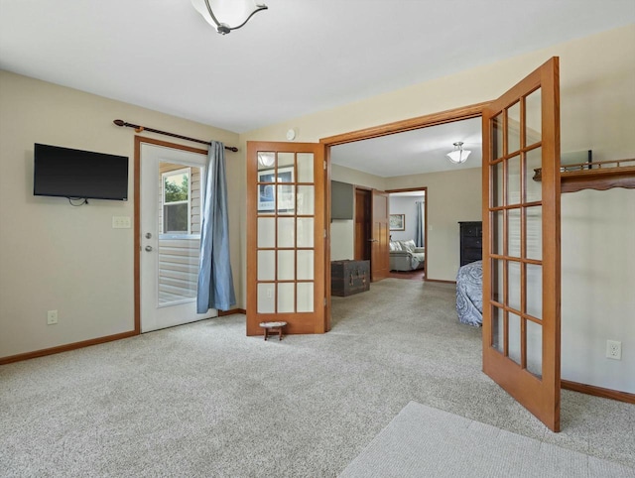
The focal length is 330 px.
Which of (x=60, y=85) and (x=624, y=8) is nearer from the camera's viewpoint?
(x=624, y=8)

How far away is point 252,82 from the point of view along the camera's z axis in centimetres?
290

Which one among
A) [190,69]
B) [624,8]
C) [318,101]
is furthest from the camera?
[318,101]

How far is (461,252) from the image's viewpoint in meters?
6.50

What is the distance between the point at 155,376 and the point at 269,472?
140 centimetres

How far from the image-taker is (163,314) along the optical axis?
3.69 m

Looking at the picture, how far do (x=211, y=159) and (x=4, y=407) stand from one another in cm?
288

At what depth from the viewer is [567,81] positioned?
7.25ft

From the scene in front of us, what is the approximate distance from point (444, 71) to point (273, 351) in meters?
2.81

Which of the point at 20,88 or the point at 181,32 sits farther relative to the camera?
the point at 20,88

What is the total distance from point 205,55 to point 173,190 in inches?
71.5

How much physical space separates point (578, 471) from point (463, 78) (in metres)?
2.62

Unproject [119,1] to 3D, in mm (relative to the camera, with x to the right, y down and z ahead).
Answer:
(-1134, -1362, 1874)

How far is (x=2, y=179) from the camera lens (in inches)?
105

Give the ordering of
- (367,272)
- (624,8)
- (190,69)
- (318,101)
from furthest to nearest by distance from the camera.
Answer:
(367,272) → (318,101) → (190,69) → (624,8)

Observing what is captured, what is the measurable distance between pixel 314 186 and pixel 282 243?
0.71 metres

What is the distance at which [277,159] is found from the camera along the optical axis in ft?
11.7

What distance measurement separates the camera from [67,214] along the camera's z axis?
301 cm

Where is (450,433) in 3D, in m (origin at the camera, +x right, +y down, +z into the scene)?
(0.70, 1.02, 1.72)

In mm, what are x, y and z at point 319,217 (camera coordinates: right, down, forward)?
(27, -230, 3525)

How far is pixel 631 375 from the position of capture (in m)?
2.04

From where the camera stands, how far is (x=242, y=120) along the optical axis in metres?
3.91

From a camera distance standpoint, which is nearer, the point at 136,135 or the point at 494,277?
the point at 494,277
